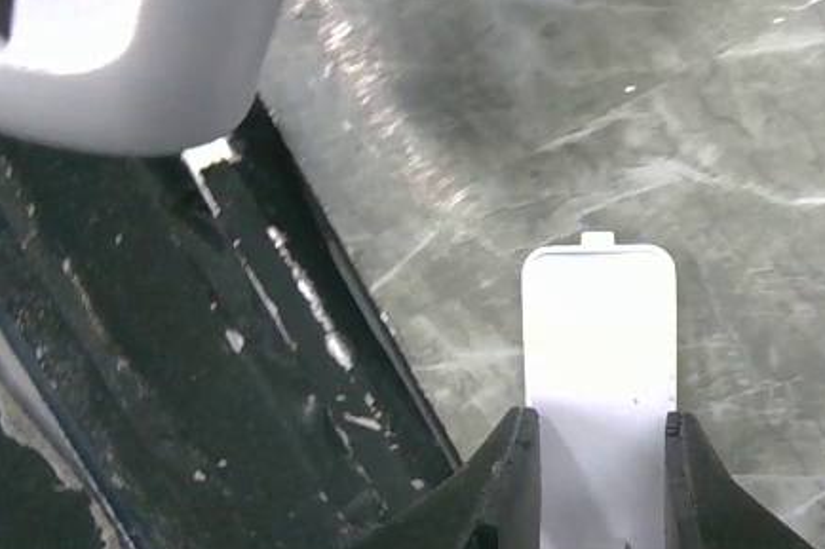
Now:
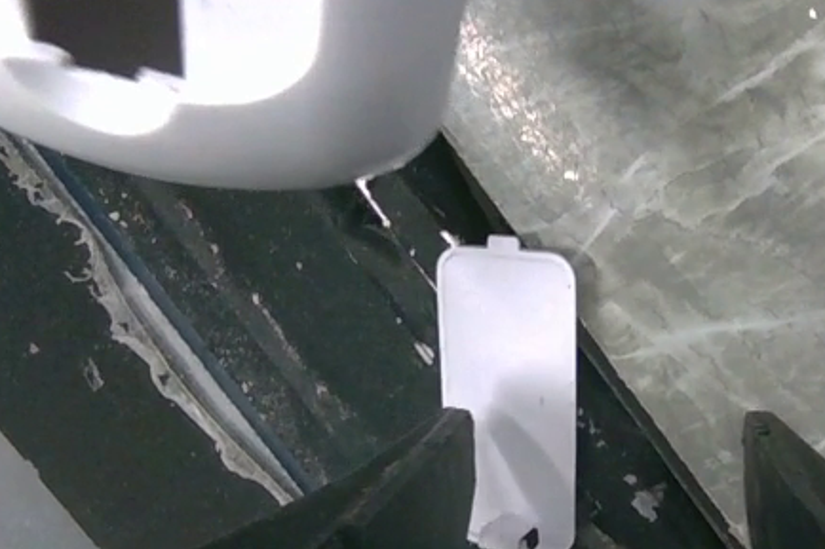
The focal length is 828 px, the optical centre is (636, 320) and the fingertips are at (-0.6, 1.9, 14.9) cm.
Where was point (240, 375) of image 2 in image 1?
[36, 339]
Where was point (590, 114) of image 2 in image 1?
[425, 142]
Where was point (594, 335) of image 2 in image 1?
[401, 344]
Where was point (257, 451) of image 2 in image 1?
[41, 418]
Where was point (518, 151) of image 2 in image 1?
[353, 164]
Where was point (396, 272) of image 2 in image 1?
[217, 259]
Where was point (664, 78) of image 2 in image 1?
[495, 122]
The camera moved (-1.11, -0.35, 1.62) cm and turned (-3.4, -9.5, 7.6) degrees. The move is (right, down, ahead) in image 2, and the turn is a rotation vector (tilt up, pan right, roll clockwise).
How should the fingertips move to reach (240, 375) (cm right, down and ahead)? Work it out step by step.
In image 1: (36, 339)
Lens distortion: small, but the point shifts too little to triangulate reliably
Depth by eye ≈ 17.0 cm
Right of the camera = (x − centre x) × depth ÷ focal length = (240 − 636) × 17.0 ÷ 828 = -8.1 cm
Down from the camera = (y − centre y) × depth ÷ focal length = (375 − 320) × 17.0 ÷ 828 = 1.1 cm
Offset = (right, down, depth) − fingertips = (-8.1, 1.1, 17.0) − (-0.6, 1.9, 14.9) = (-7.5, -0.8, 2.1) cm
If I closed now, would that point be between the fingertips? no
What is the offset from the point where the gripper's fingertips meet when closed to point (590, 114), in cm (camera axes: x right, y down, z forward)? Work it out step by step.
In image 1: (425, 142)
Lens distortion: small
Corrected for the turn = (425, 142) rotated by (3.4, 9.5, -7.6) degrees = (540, 116)
Parallax in x = 540 − 590 = -50 px
Pixels from centre = 540 − 636 = -96 px
Depth = (focal length × move right − pixels from centre × move ahead) ÷ parallax = (828 × (-1.11) − (-96) × 1.62) ÷ (-50) = (-919.08 − (-155.52)) ÷ (-50) = -763.56 ÷ (-50) = 15.3 cm
Right of the camera = (x − centre x) × depth ÷ focal length = (590 − 636) × 15.3 ÷ 828 = -0.9 cm
Down from the camera = (y − centre y) × depth ÷ focal length = (114 − 320) × 15.3 ÷ 828 = -3.8 cm
Offset = (right, down, depth) − fingertips = (-0.9, -3.8, 15.3) − (-0.6, 1.9, 14.9) = (-0.3, -5.7, 0.4) cm
If I closed now, would that point be between the fingertips? no
